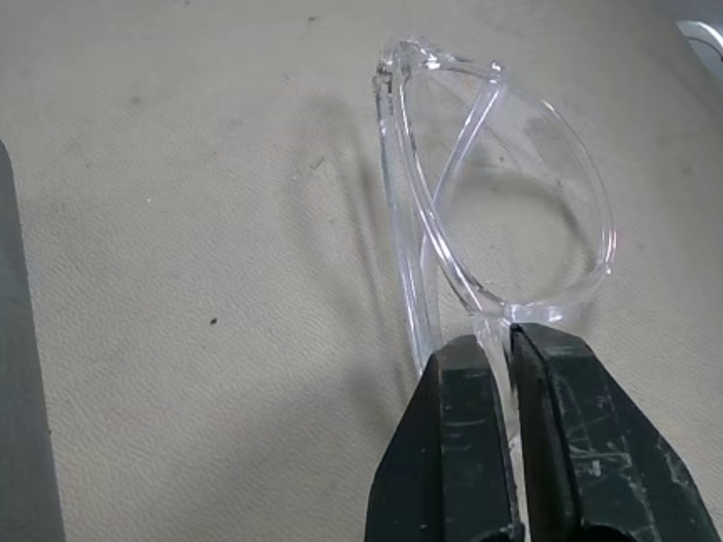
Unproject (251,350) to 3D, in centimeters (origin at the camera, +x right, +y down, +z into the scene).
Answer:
(-1.9, 1.4, 11.6)

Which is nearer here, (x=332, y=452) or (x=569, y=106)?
(x=332, y=452)

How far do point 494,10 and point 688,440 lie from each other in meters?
0.103

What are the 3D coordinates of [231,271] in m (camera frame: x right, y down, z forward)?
(-0.023, 0.000, 0.122)

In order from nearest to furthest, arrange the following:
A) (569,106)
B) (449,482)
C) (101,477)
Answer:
(449,482), (101,477), (569,106)

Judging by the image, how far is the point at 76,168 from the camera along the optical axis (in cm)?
13.0

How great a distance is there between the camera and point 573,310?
0.123 meters

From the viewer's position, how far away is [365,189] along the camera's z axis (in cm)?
13.0

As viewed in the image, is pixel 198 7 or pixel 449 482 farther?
pixel 198 7

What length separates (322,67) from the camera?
5.49 inches

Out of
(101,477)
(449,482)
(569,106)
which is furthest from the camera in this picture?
(569,106)

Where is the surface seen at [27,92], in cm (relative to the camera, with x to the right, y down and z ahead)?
(-6.5, -3.5, 13.6)

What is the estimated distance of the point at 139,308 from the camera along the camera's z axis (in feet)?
0.392

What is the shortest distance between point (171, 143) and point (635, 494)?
106mm

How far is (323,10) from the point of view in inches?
5.71

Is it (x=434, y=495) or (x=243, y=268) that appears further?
(x=243, y=268)

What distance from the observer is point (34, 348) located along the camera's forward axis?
0.112 m

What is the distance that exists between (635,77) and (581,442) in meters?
0.112

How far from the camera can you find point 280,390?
0.373 ft

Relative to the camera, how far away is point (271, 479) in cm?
10.8

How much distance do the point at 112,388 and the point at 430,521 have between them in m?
0.069

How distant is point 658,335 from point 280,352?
0.230 feet

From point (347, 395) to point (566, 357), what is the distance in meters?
0.046
